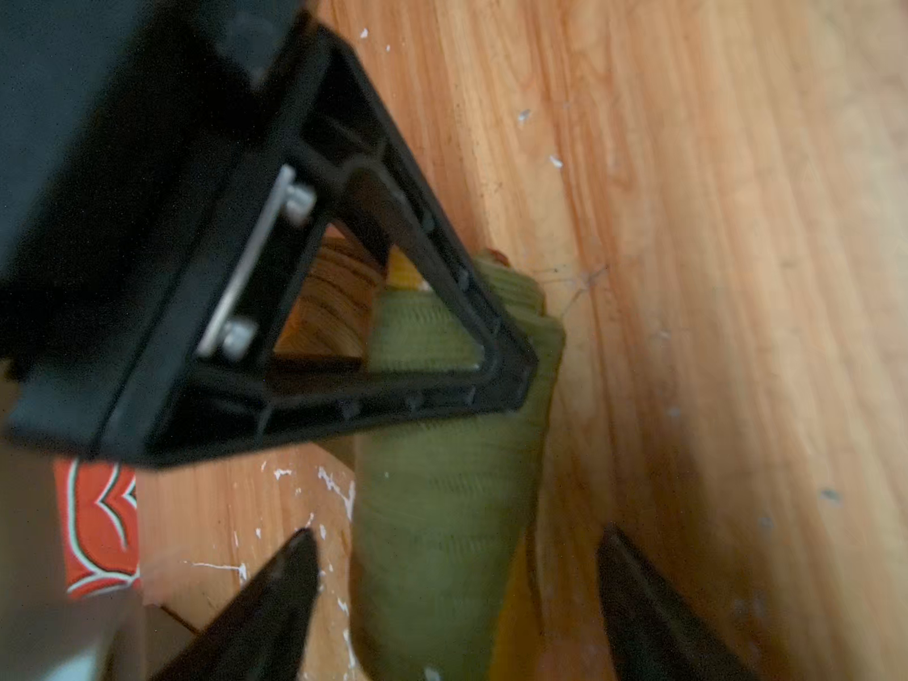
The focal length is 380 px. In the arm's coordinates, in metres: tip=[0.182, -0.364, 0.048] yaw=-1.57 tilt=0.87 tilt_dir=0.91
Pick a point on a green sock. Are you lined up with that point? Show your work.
Green sock: at (442, 531)
Spot straight below the gripper: (448, 550)
Offset right in the image: about 0.004 m
Offset up in the image: about 0.008 m
Image right, in the arm's axes = (cos(yaw), sin(yaw)) = (cos(-1.57), sin(-1.57)) = (0.001, -1.000)
Image up, in the arm's axes = (-sin(yaw), cos(yaw)) = (1.000, 0.001)
Move = offset right * image right + offset up * image up = 0.004 * (0.001, -1.000) + 0.008 * (1.000, 0.001) = (0.008, -0.004) m
Goal = tip + move = (0.182, -0.364) + (0.008, -0.004) = (0.190, -0.368) m
Distance to move = sqrt(0.008^2 + (-0.004)^2) = 0.009 m
Lined up (within 0.02 m)? 0.009 < 0.02, so yes
